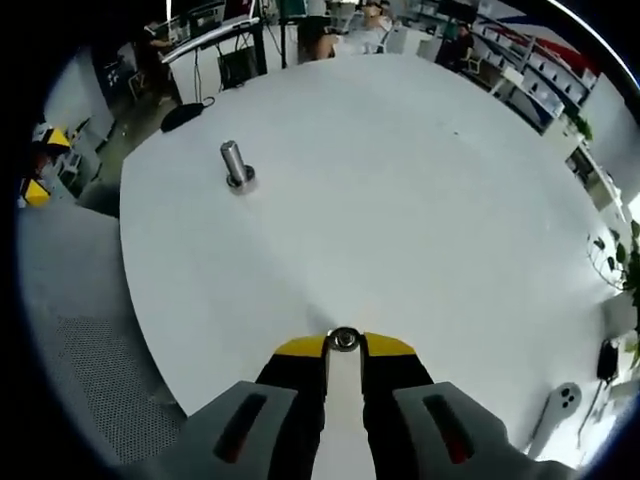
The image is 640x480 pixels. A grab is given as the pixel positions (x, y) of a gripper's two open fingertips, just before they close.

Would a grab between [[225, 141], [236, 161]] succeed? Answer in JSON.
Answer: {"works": false, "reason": "finger_hits_object"}

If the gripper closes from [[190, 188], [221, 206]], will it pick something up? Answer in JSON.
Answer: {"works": false, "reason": "misses"}

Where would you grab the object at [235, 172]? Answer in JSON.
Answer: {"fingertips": [[219, 178], [253, 155]]}

